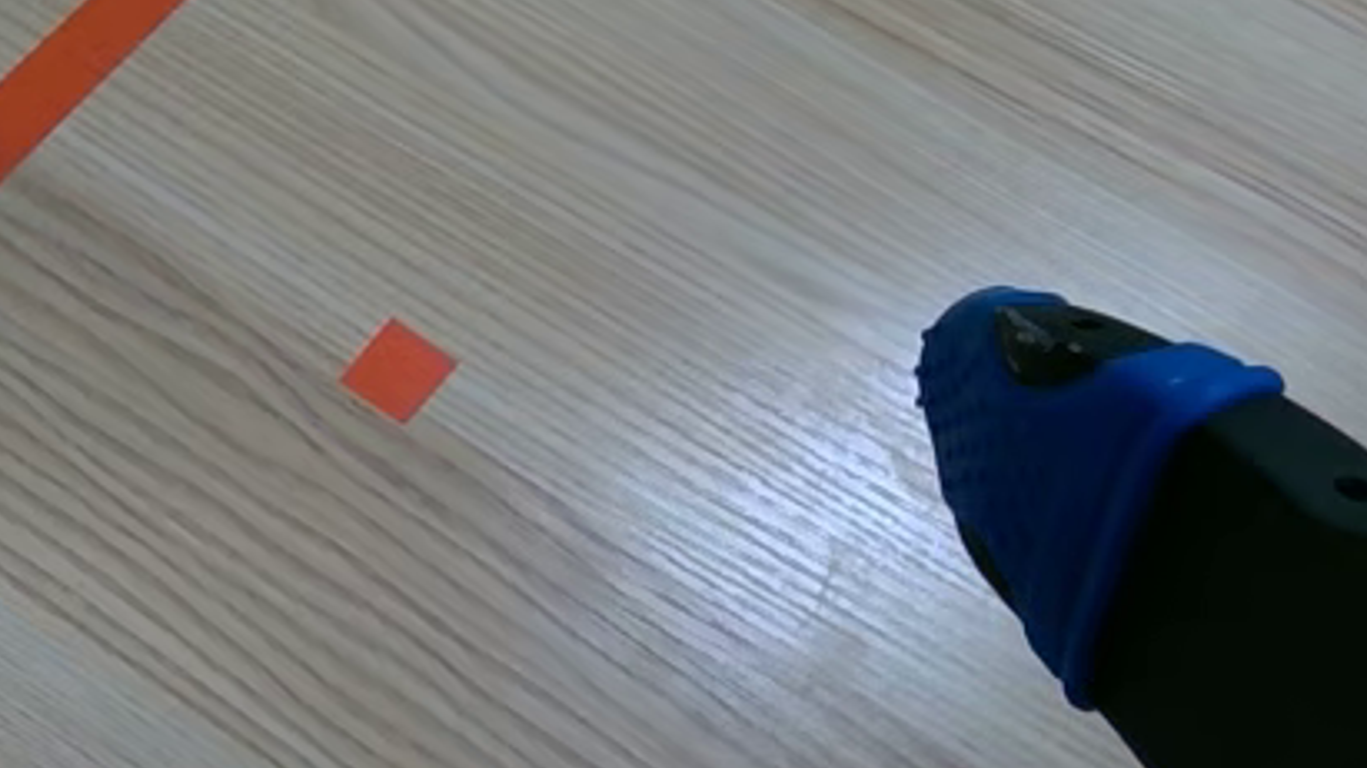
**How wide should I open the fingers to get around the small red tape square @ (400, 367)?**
2.0 cm.

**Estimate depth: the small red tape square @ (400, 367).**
30.5 cm.

